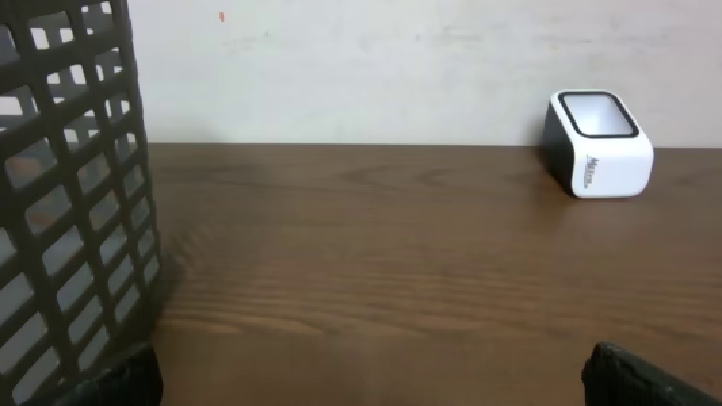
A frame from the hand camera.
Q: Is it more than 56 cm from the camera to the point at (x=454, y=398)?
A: no
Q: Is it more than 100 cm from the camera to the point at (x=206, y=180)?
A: no
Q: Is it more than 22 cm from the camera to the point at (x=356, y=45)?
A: yes
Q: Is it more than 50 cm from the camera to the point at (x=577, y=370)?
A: no
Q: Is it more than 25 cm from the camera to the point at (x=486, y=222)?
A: yes
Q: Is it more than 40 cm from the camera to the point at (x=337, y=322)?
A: no
